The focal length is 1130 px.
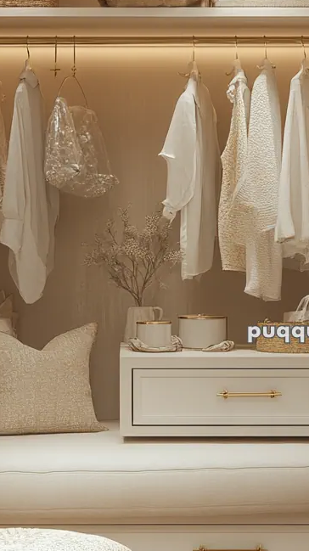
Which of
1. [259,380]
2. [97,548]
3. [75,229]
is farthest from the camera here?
[75,229]

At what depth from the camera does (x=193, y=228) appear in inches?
161

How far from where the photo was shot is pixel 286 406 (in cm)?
379

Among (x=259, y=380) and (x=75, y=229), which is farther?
(x=75, y=229)

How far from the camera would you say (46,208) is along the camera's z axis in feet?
13.7

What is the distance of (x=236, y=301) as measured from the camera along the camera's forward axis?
447 centimetres

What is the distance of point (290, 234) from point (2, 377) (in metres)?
1.10

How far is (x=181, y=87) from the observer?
447 centimetres

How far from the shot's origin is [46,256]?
4.16 metres

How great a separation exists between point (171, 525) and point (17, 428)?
2.17 feet

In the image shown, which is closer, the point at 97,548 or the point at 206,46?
the point at 97,548

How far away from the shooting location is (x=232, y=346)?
3.93 metres

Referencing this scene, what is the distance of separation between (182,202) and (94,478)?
1090 millimetres

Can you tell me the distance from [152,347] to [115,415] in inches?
26.7

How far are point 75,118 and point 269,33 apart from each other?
792 mm

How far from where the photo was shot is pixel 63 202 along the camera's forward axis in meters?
4.45

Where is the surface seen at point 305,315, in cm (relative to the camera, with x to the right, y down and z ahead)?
(53, 14, 395)

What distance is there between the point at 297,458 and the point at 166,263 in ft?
3.66

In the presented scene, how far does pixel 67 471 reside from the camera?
353 cm

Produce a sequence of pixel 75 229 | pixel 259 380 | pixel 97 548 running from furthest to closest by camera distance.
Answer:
1. pixel 75 229
2. pixel 259 380
3. pixel 97 548

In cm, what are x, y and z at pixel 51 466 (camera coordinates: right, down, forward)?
(-32, 60, 354)

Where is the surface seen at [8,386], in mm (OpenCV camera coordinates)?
(-504, 383, 3890)

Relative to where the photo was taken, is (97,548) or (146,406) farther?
(146,406)
